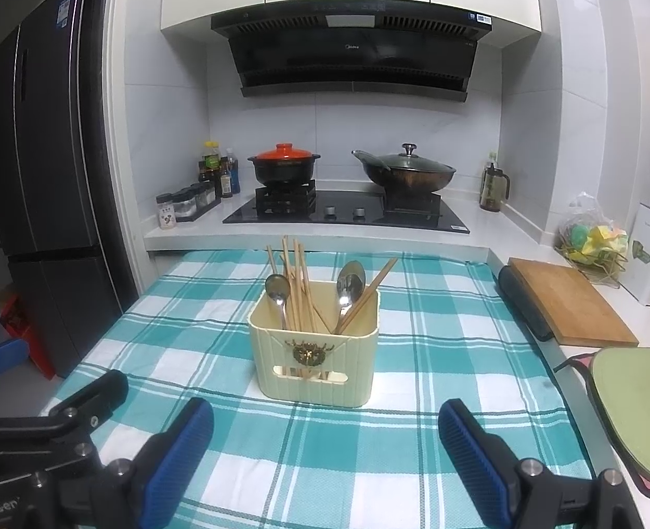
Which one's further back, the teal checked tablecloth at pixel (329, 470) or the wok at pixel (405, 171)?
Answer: wok
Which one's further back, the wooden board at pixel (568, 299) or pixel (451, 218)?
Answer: pixel (451, 218)
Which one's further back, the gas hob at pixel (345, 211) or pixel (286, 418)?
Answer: gas hob at pixel (345, 211)
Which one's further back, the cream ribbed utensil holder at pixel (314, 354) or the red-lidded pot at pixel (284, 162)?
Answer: red-lidded pot
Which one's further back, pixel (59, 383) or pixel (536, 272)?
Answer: pixel (59, 383)
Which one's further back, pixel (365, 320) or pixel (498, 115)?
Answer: pixel (498, 115)
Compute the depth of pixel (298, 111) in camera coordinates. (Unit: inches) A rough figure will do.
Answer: 49
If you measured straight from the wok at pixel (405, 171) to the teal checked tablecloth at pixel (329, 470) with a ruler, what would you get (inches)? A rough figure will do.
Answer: 33
